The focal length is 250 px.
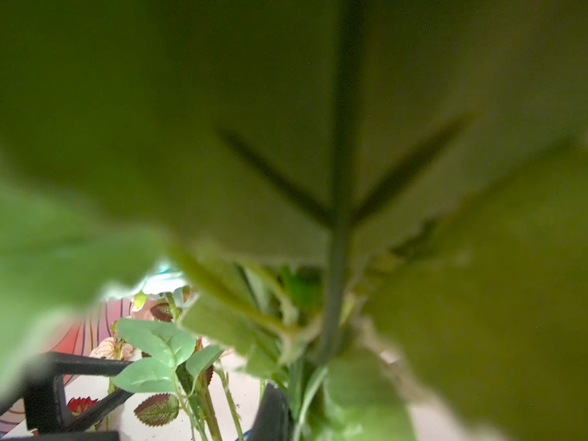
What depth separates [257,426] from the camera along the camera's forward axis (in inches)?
2.39

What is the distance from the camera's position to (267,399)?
0.068 meters

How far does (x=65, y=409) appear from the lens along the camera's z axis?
19.2cm

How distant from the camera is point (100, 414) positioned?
0.197 m

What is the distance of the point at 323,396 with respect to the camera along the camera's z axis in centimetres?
6.8

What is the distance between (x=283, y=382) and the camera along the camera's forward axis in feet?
0.243

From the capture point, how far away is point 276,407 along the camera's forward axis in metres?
0.065
